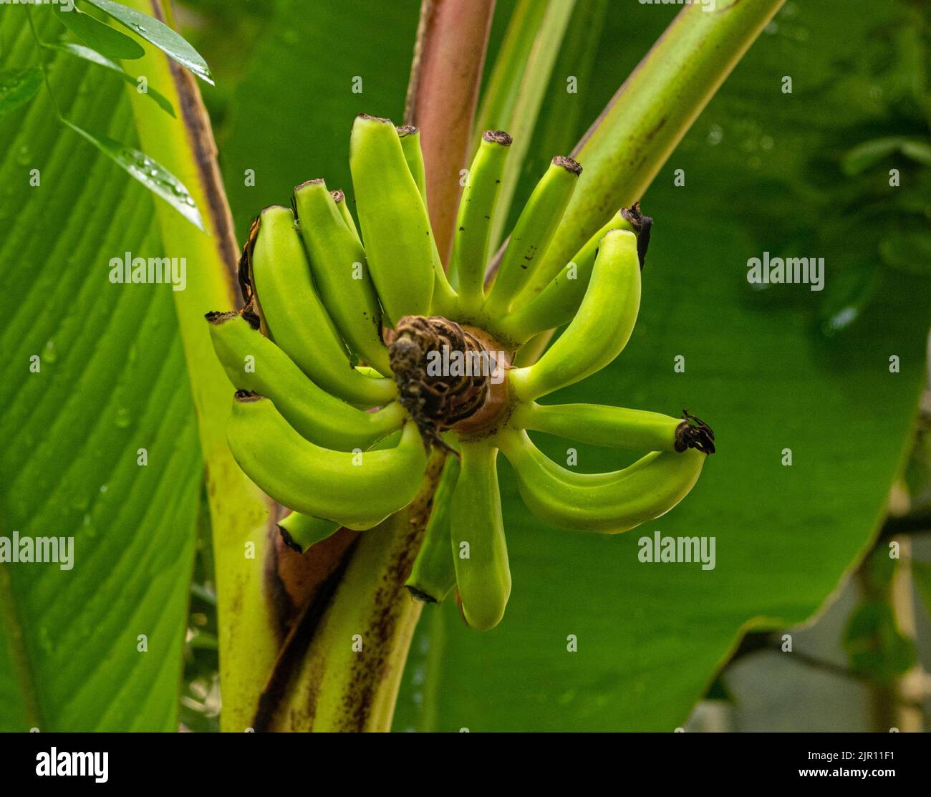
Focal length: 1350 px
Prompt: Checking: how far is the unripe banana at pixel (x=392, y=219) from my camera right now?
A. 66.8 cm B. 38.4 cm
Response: A

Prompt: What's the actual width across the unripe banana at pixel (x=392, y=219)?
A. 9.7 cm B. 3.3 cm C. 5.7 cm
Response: B

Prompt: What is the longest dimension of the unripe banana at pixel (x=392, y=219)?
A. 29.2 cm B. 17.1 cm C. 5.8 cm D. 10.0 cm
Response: D

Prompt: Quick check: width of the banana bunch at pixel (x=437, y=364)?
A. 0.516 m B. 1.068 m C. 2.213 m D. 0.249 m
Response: D

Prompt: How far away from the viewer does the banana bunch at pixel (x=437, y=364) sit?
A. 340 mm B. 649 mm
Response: B

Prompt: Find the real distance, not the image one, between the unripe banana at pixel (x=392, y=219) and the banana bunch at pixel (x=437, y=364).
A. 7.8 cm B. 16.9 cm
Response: A

